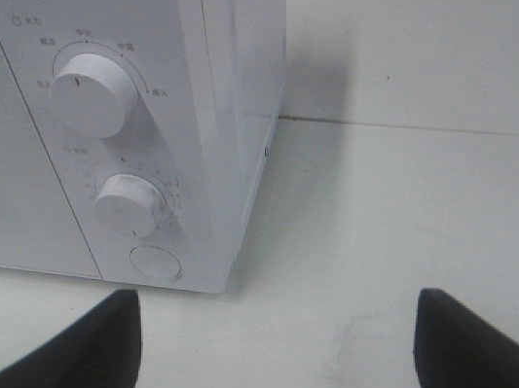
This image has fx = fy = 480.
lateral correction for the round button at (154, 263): Left
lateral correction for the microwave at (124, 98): Left
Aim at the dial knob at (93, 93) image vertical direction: Up
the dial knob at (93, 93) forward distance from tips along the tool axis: 13 cm
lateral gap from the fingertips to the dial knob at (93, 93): 8 cm to the left
